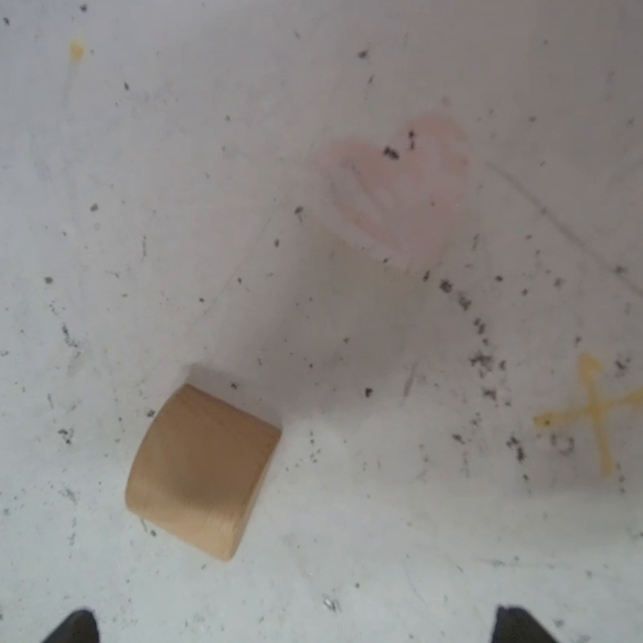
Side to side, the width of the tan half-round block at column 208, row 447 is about 2.9 centimeters.
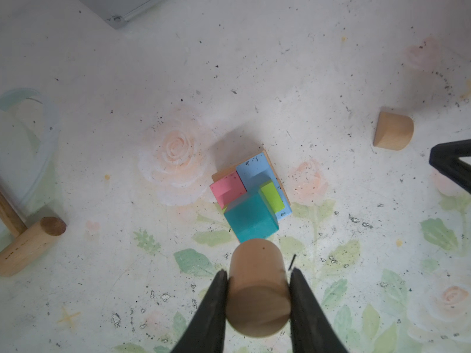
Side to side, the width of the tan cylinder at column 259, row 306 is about 2.6 centimeters.
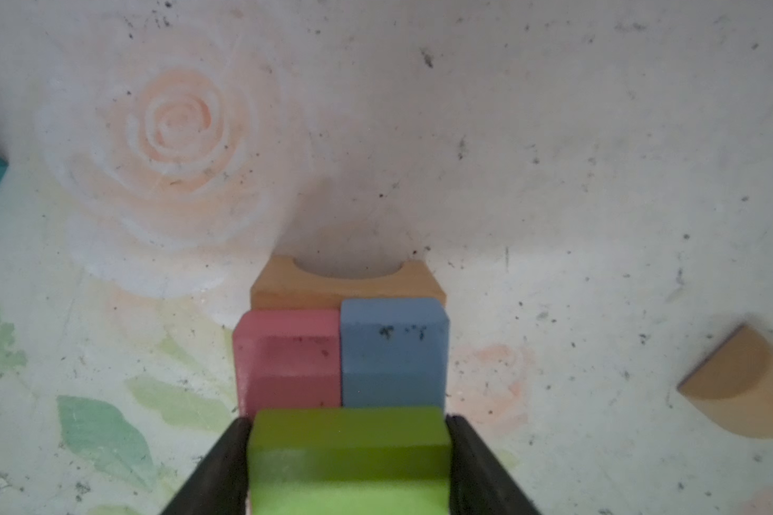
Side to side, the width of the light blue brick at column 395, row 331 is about 2.8 centimeters.
